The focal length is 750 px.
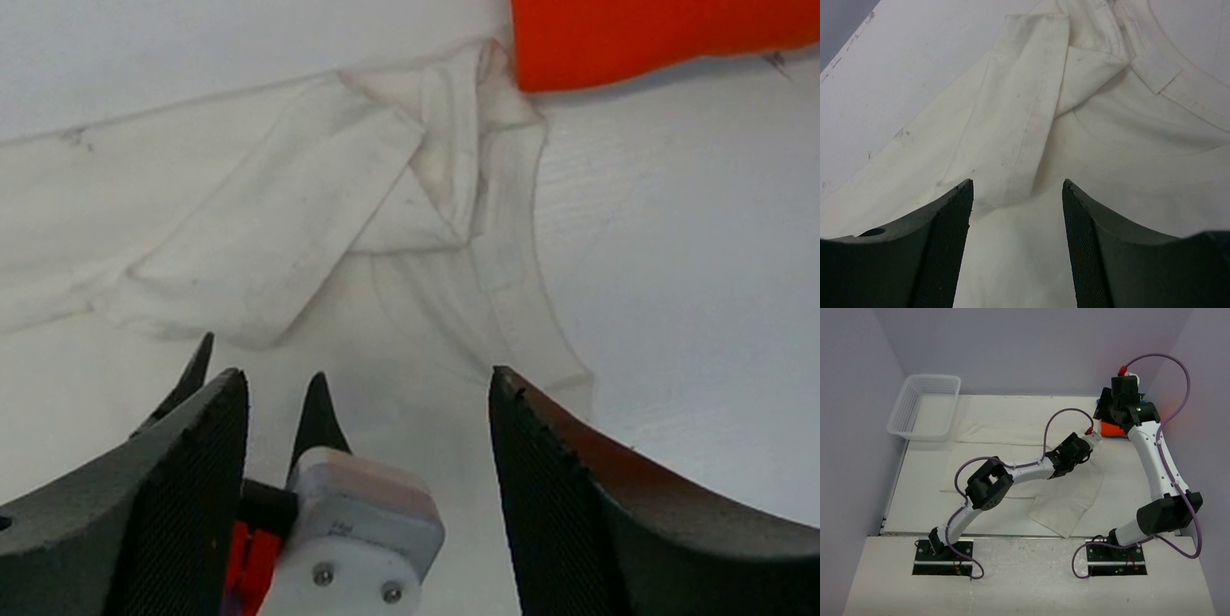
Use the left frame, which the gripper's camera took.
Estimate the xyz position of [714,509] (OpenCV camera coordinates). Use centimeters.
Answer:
(3.3, 2.1, 8.2)

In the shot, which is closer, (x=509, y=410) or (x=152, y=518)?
(x=152, y=518)

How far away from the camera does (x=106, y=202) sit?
16.58 inches

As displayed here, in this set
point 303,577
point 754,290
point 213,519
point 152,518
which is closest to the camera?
point 152,518

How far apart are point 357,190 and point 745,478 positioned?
256mm

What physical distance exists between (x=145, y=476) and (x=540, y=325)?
0.332 metres

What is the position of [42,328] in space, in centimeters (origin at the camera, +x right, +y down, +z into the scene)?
(-21.8, 1.3, 43.1)

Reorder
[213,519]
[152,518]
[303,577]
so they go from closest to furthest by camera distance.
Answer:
[152,518], [213,519], [303,577]

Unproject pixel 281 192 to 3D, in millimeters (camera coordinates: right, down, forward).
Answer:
(-70, -62, 398)

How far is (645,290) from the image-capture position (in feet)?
1.319

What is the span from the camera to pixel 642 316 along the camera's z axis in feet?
1.321

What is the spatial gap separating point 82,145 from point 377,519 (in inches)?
12.90

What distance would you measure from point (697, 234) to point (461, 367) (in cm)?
14.4

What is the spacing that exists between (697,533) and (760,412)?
0.368 meters

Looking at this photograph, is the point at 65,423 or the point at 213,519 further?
the point at 65,423

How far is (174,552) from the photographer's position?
0.304 feet

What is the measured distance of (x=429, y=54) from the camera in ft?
1.328

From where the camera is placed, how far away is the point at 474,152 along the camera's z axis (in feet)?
1.240

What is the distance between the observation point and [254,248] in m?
0.400

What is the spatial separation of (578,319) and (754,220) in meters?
0.105

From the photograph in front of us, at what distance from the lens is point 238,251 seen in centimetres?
40.0

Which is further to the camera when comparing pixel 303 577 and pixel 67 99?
pixel 67 99

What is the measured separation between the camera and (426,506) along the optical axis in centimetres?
20.7
